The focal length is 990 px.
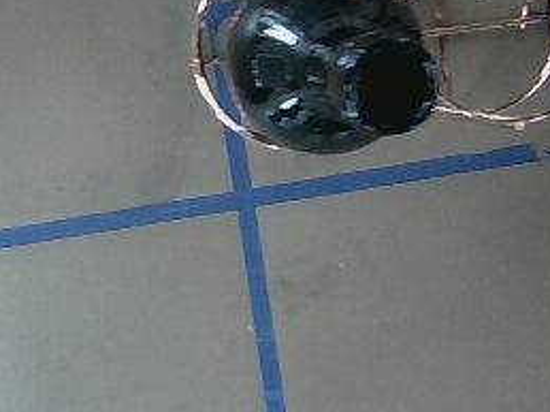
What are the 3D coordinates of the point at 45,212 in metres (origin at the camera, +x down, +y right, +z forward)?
(0.004, -0.120, 0.513)

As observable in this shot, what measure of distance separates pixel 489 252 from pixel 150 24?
213 millimetres

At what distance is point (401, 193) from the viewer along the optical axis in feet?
1.737

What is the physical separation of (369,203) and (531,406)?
13.6 cm

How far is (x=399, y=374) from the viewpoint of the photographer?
1.771 ft

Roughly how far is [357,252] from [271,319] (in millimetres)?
56

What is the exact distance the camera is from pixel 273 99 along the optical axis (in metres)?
0.348

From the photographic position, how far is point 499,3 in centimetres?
52.1

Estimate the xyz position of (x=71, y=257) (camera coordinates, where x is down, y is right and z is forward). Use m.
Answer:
(0.027, -0.106, 0.517)

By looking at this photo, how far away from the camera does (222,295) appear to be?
0.526 metres

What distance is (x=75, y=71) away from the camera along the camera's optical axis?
0.506 metres

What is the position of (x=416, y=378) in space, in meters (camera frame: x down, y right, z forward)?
(0.089, 0.073, 0.541)

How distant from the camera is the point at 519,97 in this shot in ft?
1.727

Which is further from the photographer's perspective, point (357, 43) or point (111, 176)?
point (111, 176)

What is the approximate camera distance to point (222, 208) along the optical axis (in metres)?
0.522

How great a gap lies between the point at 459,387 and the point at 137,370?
0.169 m

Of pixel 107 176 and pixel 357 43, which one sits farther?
pixel 107 176

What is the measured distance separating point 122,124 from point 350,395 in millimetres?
185

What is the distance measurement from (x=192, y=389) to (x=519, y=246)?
0.611 ft

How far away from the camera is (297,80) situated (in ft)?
1.094
